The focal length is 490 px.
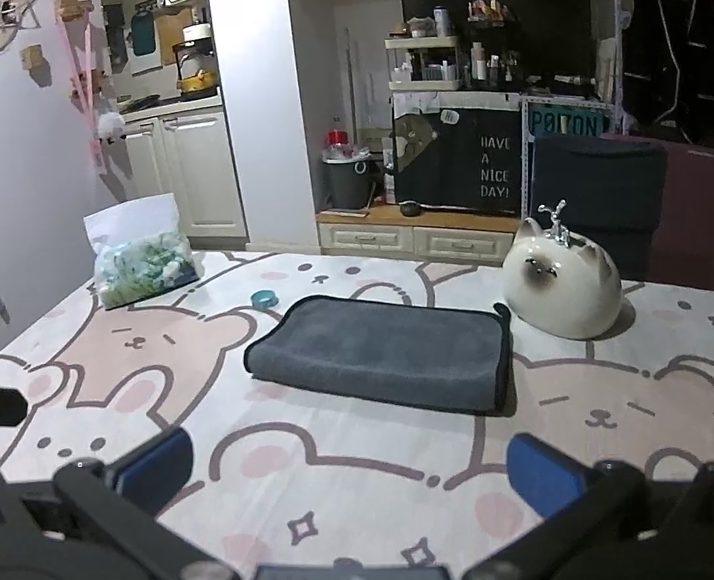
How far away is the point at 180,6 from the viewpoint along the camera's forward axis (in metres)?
2.45

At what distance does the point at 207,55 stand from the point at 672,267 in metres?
2.62

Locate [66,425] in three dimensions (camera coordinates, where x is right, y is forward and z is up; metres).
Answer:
(-0.360, 0.508, -0.162)

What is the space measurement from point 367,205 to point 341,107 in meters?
0.61

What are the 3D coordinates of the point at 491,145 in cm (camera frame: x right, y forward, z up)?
(61.7, 211.3, 67.2)

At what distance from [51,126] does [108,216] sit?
539mm

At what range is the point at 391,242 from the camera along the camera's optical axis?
2428 mm

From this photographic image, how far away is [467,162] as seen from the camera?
2.20 metres

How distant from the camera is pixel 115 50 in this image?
286.8 centimetres

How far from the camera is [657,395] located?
0.47 metres

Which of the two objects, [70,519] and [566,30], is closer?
[70,519]

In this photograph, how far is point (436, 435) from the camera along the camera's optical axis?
18.23 inches

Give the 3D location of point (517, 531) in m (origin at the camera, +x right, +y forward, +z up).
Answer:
(0.135, 0.354, -0.199)

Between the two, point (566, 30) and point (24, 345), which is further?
point (566, 30)

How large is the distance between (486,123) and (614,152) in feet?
3.35

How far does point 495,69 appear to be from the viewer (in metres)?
1.96

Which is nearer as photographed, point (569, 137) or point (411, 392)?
point (411, 392)

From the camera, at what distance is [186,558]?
58 millimetres

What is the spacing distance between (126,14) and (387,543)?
11.846ft

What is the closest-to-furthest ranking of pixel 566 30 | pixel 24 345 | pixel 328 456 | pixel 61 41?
pixel 328 456, pixel 24 345, pixel 61 41, pixel 566 30

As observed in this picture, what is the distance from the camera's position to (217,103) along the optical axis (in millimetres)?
2363

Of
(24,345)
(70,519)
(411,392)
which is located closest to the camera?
(70,519)

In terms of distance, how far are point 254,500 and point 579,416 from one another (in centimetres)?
33.8
